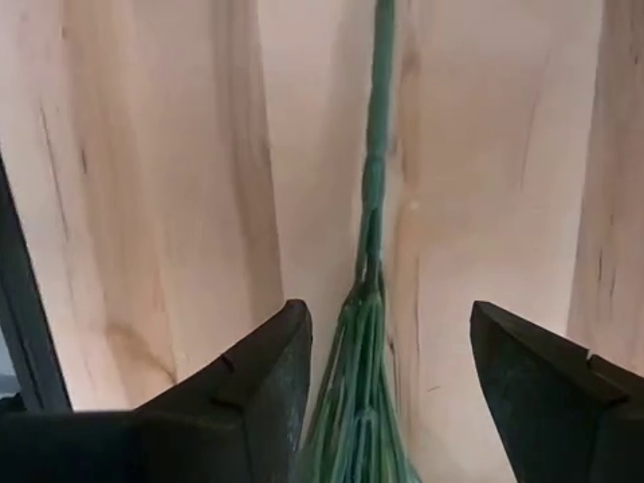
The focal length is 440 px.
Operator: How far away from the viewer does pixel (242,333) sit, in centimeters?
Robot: That's 15.6 cm.
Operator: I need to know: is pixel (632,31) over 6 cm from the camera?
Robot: Yes.
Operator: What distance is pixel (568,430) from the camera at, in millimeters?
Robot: About 63 mm from the camera.
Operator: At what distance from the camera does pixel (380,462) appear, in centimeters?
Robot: Depth: 13.9 cm.
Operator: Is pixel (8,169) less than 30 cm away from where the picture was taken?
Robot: Yes.
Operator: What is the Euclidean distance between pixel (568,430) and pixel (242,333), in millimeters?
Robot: About 113 mm.
